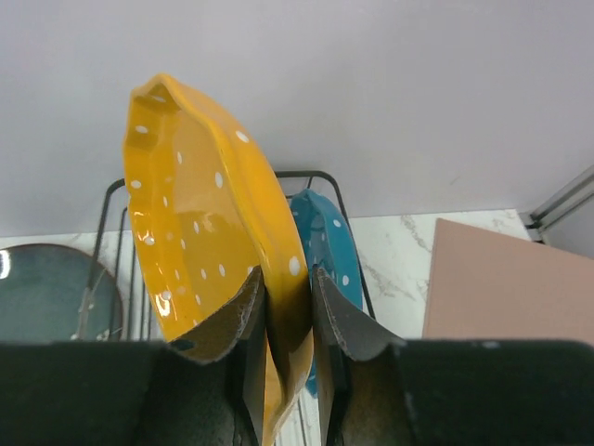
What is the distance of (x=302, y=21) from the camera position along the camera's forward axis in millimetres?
266

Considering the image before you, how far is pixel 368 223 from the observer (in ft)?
1.76

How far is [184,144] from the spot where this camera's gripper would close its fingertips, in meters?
0.12

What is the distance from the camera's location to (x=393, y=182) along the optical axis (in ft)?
1.55

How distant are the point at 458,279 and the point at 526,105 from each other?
23.4 cm

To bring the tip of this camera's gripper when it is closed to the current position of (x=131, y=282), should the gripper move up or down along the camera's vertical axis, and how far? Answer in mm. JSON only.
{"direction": "down", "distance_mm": 50}

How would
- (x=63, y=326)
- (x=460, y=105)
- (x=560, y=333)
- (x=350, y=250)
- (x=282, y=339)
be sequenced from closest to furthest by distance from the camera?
1. (x=282, y=339)
2. (x=350, y=250)
3. (x=460, y=105)
4. (x=63, y=326)
5. (x=560, y=333)

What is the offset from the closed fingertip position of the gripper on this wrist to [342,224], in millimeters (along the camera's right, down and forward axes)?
(41, -20, 146)

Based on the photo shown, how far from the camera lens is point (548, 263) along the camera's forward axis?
0.52m

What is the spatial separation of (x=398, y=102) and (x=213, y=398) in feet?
1.16

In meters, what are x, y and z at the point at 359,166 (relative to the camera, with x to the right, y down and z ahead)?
(0.077, -0.068, 0.434)

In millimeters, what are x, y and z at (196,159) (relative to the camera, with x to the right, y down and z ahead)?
(-56, -37, 206)

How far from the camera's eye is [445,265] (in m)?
0.51

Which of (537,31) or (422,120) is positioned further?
(422,120)

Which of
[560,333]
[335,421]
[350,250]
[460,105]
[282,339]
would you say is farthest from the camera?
[560,333]

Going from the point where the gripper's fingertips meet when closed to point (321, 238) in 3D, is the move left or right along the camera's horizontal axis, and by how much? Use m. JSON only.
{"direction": "right", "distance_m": 0.023}

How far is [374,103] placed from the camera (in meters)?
0.35

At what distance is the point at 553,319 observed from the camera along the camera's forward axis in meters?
0.47

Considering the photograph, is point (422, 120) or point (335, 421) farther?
point (422, 120)

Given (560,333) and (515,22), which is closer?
(515,22)

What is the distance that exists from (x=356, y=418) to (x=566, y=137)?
52.7 cm

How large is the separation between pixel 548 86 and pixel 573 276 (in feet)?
0.96

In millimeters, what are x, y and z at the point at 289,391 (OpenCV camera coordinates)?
(-2, 56, 121)

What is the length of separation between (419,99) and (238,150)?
279mm

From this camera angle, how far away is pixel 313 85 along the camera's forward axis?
318mm

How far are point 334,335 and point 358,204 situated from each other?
0.44 meters

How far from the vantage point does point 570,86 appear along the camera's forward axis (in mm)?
367
